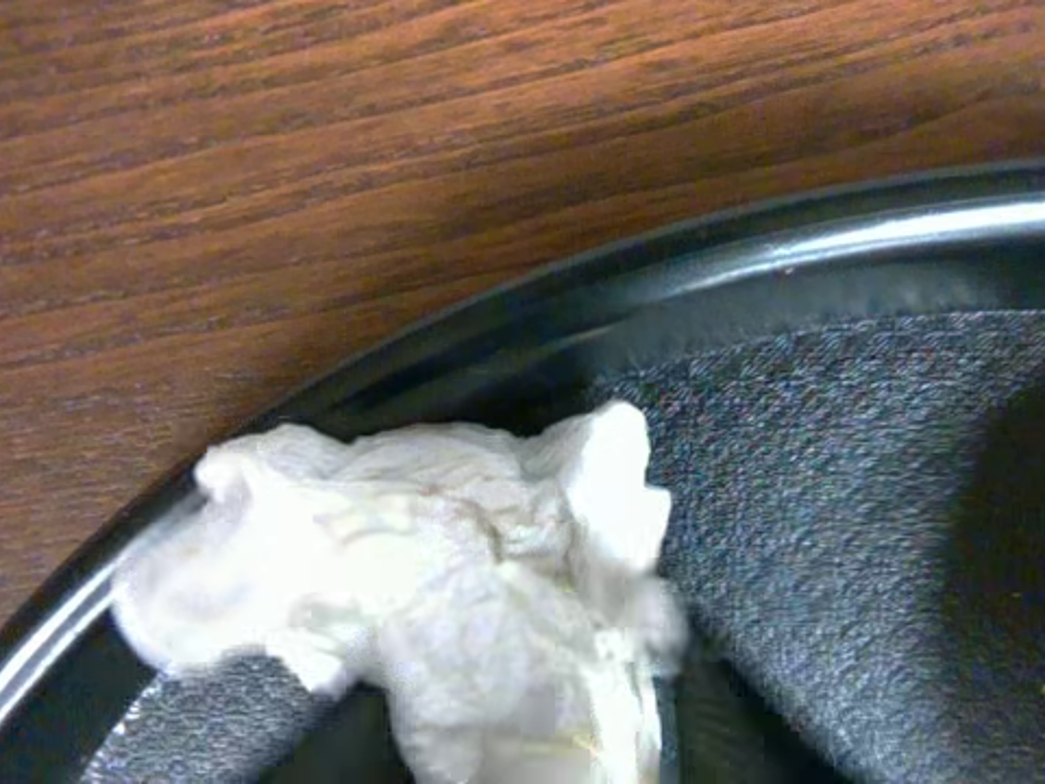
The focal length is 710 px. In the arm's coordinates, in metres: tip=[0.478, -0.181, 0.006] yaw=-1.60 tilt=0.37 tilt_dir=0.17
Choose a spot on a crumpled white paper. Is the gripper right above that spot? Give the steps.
Crumpled white paper: at (447, 578)
Going straight down, the gripper lands at: (550, 644)
Error right in the picture ~ -0.009 m
Error up in the picture ~ 0.015 m
Picture right, in the arm's axes = (cos(yaw), sin(yaw)) = (cos(-1.60), sin(-1.60)) = (-0.029, -1.000)
Picture up, in the arm's axes = (-sin(yaw), cos(yaw)) = (1.000, -0.029)
Move = error right * picture right + error up * picture up = -0.009 * (-0.029, -1.000) + 0.015 * (1.000, -0.029) = (0.015, 0.009) m
Target = tip + move = (0.478, -0.181) + (0.015, 0.009) = (0.493, -0.172) m
Distance to move = sqrt(0.015**2 + 0.009**2) = 0.017 m
Lined up (within 0.02 m)? 0.017 < 0.02, so yes
